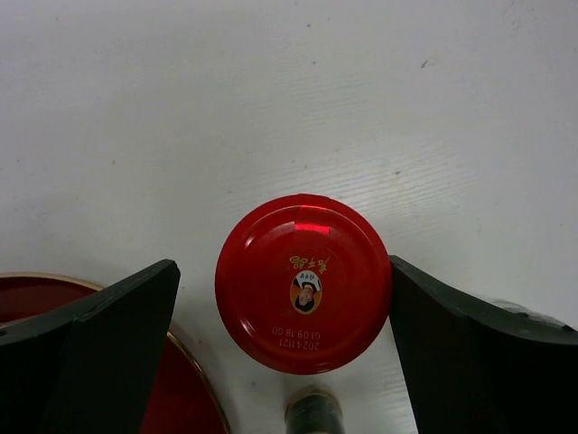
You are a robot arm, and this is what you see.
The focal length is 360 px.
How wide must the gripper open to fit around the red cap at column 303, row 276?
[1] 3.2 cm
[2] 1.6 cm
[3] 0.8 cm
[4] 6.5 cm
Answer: [4]
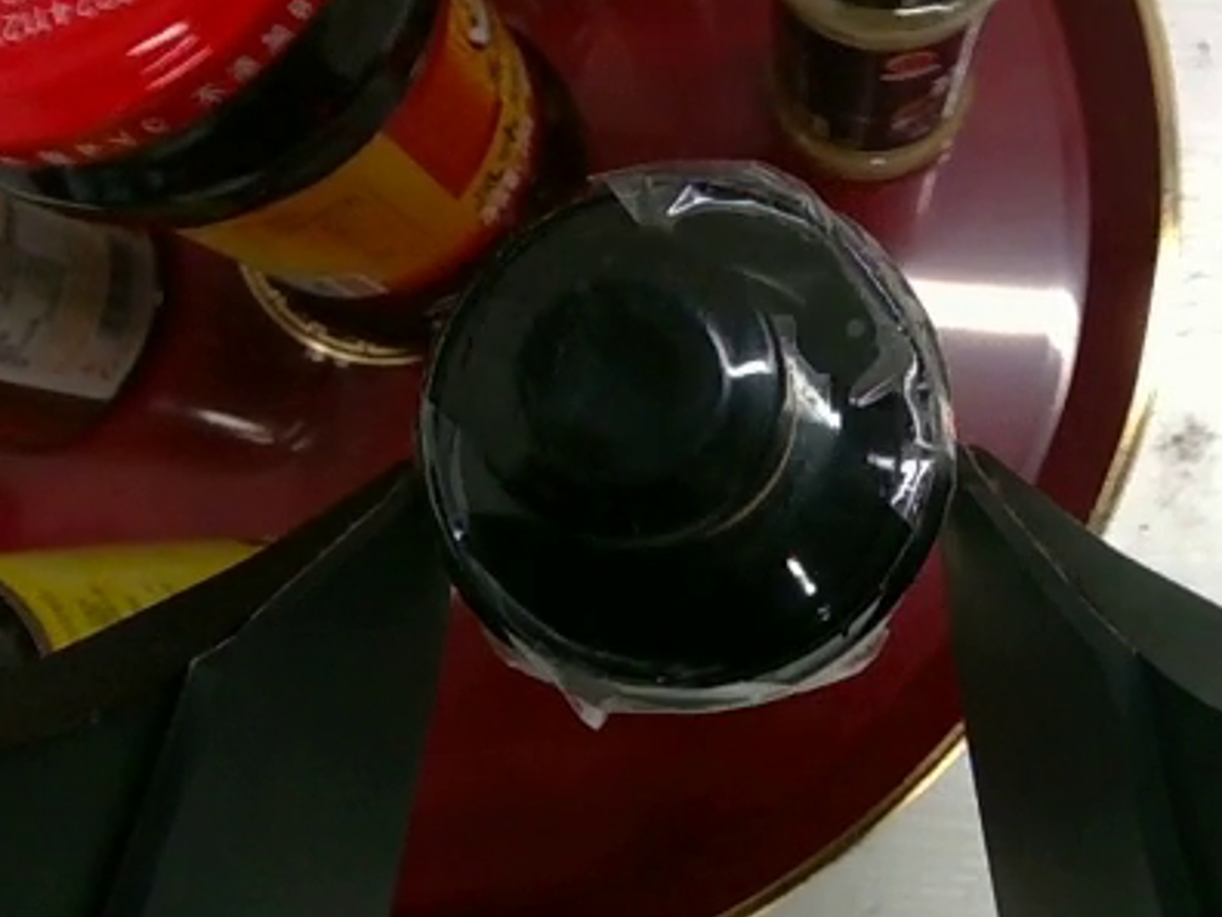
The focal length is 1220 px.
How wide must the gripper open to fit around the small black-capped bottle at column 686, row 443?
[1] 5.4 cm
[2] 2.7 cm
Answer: [1]
